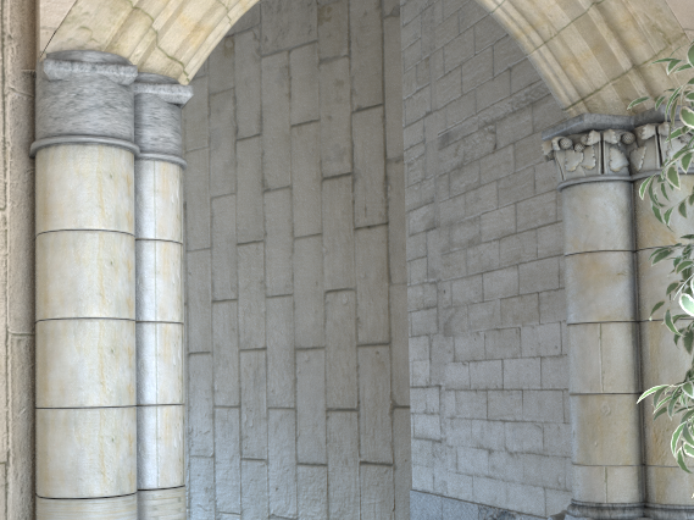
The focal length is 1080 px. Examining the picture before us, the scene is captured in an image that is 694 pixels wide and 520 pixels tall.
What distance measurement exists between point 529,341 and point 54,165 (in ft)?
8.06

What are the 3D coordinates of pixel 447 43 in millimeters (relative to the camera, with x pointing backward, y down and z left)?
(-5509, -1086, -501)

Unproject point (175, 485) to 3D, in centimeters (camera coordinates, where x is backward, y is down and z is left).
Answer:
(-300, 63, 48)

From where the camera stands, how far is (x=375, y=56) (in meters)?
6.20

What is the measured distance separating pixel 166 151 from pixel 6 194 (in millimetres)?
460

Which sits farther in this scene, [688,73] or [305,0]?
[305,0]

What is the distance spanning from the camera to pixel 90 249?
281 cm

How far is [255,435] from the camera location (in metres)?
6.63

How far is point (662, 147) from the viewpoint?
348 cm

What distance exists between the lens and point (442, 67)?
18.2 feet

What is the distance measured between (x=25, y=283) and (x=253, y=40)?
4.21 m

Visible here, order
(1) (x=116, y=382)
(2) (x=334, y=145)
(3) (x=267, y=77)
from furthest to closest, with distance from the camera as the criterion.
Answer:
(3) (x=267, y=77), (2) (x=334, y=145), (1) (x=116, y=382)

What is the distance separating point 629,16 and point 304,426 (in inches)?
139

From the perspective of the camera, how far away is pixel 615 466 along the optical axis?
347 centimetres

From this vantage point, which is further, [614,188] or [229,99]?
[229,99]

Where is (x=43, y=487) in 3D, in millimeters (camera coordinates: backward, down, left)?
(-2774, 593, 792)

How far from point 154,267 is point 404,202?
10.2 ft

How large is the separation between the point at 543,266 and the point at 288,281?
2303 millimetres

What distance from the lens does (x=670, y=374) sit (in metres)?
3.43

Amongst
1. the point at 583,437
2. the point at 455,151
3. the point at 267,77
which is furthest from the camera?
the point at 267,77

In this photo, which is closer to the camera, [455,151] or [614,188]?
[614,188]

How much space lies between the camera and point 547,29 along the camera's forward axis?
3616 millimetres

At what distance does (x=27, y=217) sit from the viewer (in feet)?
9.78
